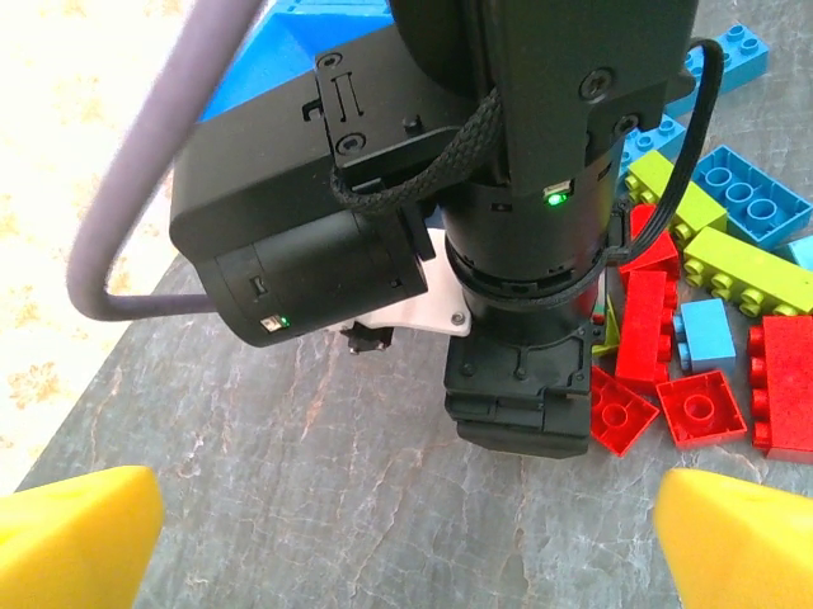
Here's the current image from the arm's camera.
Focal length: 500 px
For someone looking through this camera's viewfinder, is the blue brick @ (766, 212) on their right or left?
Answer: Right
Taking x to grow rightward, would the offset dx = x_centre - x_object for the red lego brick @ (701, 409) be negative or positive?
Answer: Negative
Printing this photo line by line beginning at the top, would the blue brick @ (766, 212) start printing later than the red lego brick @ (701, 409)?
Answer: No
